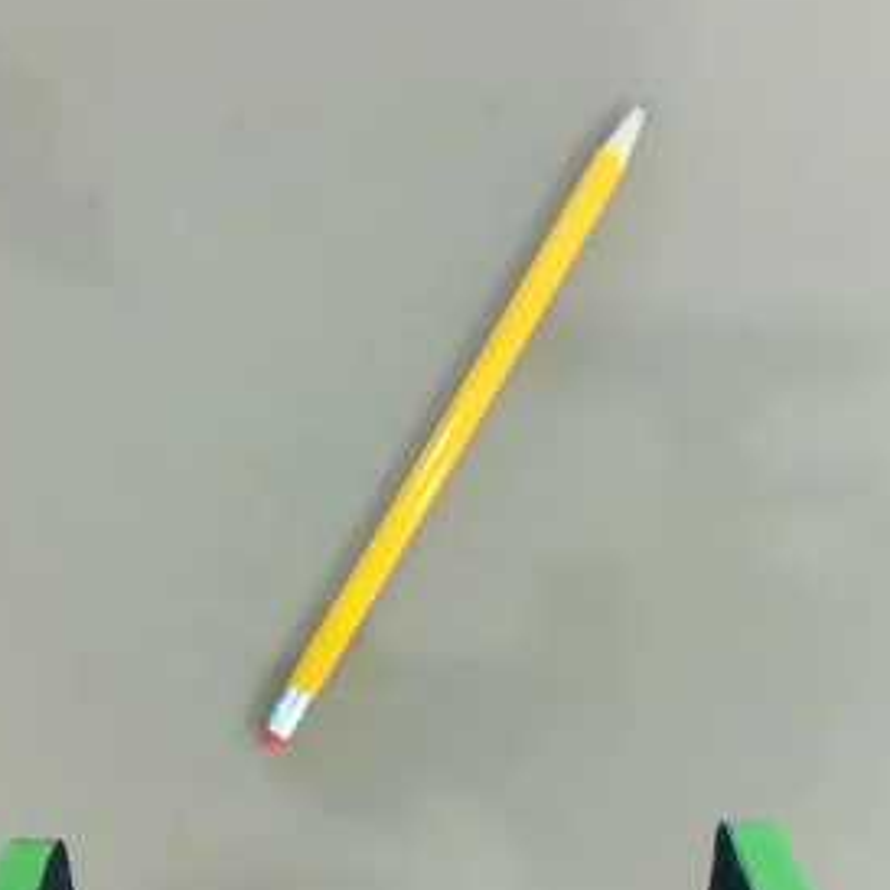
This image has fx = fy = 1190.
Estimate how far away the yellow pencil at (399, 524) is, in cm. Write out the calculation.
True span ≈ 18.2 cm
Edge pixels: (268, 748), (640, 112)
Span in the image = √((640 - 268)² + (748 - 112)²) = 737 px
Depth = focal length × true span / span in the image = 1190 × 18.2 / 737 = 29.4 cm
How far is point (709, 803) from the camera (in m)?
0.304
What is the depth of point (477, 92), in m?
0.272
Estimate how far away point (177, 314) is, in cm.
28.3
